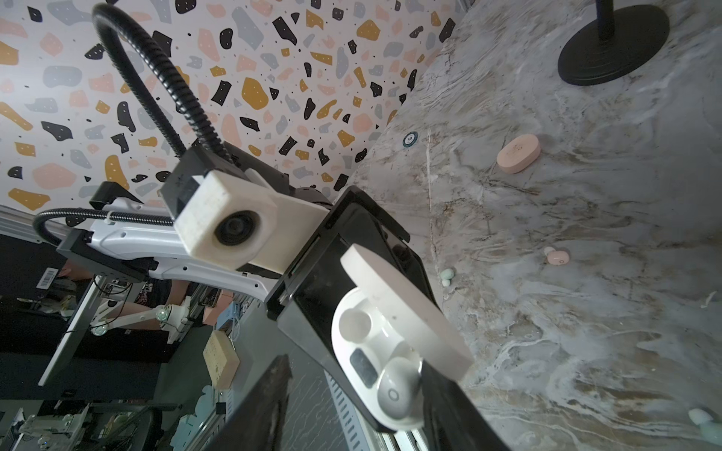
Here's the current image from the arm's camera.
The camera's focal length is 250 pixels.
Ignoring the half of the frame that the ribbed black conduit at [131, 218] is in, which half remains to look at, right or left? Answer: Right.
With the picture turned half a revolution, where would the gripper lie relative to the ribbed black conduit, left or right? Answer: Left.
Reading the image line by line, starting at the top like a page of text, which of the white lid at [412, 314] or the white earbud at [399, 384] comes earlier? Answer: The white lid.
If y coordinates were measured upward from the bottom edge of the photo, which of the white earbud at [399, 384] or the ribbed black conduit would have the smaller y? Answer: The white earbud.
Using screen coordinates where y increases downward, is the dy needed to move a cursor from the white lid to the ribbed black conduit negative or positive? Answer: Negative.
